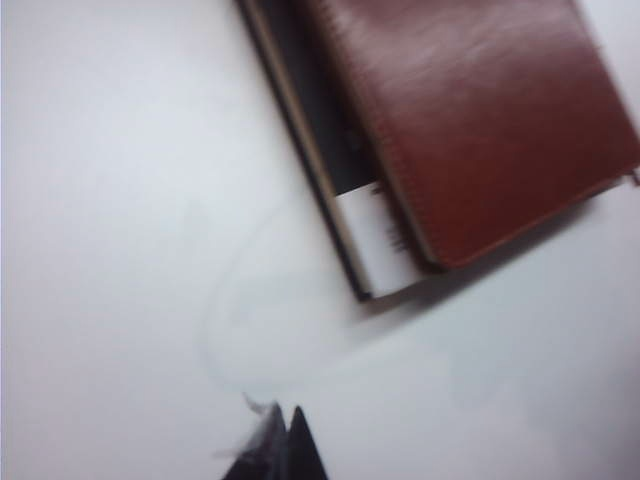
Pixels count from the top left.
Is distance camera to point x=111, y=123 smaller than 30 centimetres? True or false? Answer: true
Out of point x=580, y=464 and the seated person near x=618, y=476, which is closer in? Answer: seated person not visible
Do you see a red book anywhere? True or false? Answer: true
depth from camera for point x=61, y=324
(Unit: cm) Round it. Say it as you would aloud. Answer: eighteen centimetres
